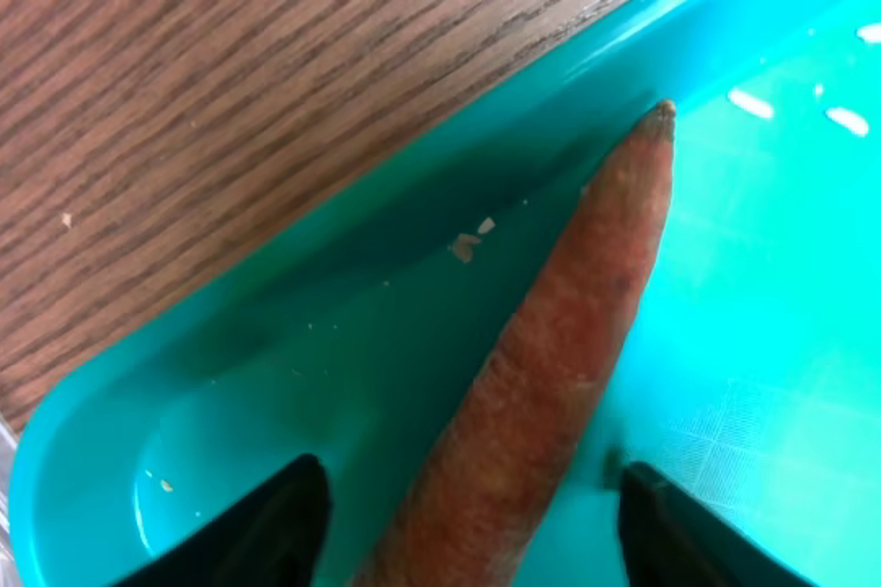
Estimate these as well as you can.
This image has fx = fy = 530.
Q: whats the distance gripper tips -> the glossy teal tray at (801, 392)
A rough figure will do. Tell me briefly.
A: Estimated at 0.06 meters.
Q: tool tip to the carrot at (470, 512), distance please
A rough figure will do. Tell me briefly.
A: Approximately 0.01 meters.
